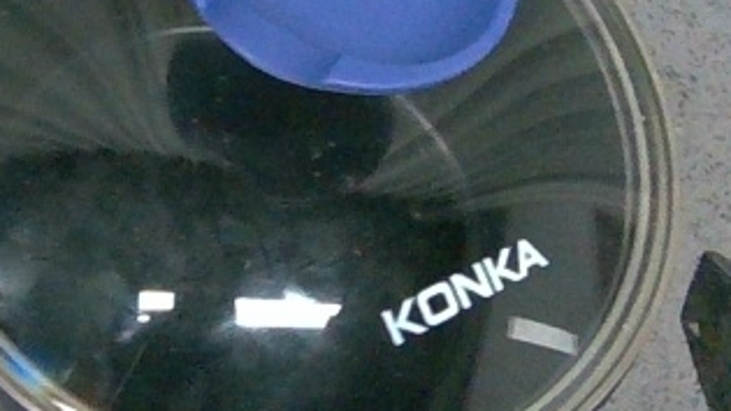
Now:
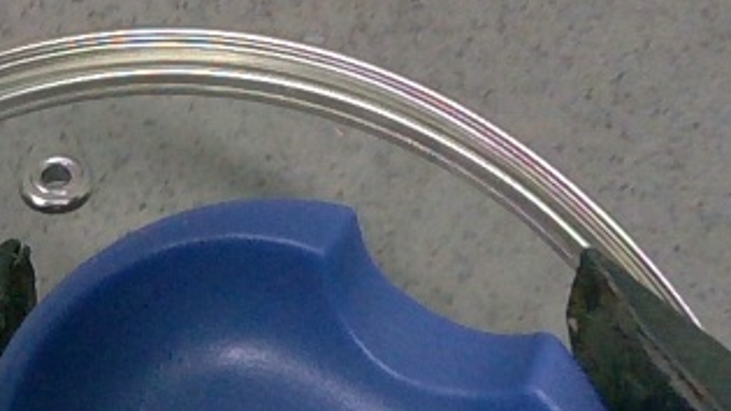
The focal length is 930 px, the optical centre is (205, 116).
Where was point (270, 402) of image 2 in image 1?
moved
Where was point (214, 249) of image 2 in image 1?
moved
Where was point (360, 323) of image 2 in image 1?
moved
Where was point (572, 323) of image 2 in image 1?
on the gripper
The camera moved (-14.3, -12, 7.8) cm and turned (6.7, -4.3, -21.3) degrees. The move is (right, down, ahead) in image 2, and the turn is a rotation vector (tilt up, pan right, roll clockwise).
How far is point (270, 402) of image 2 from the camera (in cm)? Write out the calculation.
Match in image 1: it moved, so can't triangulate
Depth ≈ 8.4 cm
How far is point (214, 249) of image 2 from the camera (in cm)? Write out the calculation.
Match in image 1: it moved, so can't triangulate
Depth ≈ 8.3 cm
